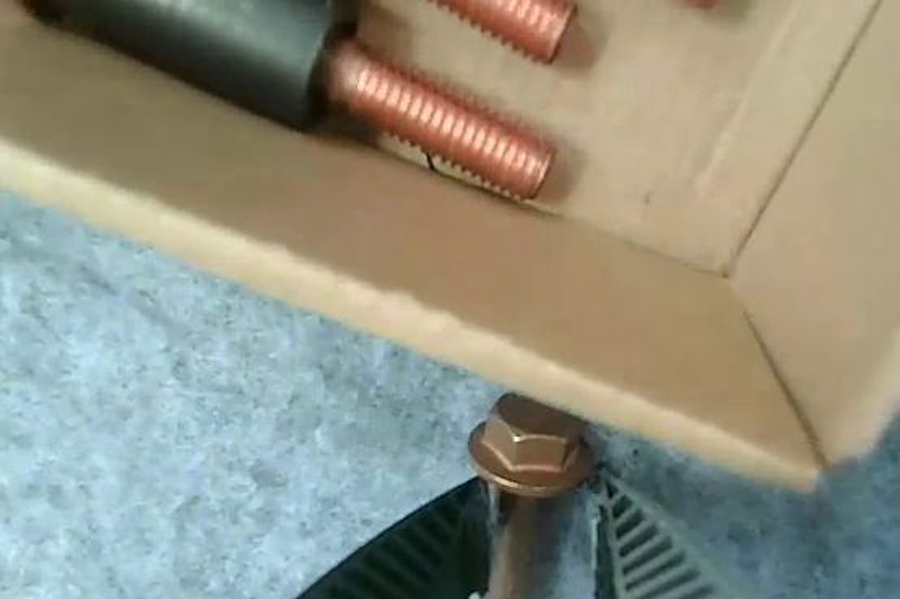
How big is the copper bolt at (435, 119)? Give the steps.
Physical size ≈ 3.1 cm
Edges: (326, 63), (545, 175)
Size in pixels = √((545 - 326)² + (175 - 63)²) = 246 px
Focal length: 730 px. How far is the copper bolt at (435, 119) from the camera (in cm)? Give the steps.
Distance = focal length · physical size / size in pixels = 730 · 3.1 / 246 = 9.2 cm
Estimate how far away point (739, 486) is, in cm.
13.1
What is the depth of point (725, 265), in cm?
11.2
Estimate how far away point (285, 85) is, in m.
0.09
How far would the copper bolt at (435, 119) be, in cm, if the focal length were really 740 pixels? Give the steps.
Distance = focal length · physical size / size in pixels = 740 · 3.1 / 246 = 9.3 cm
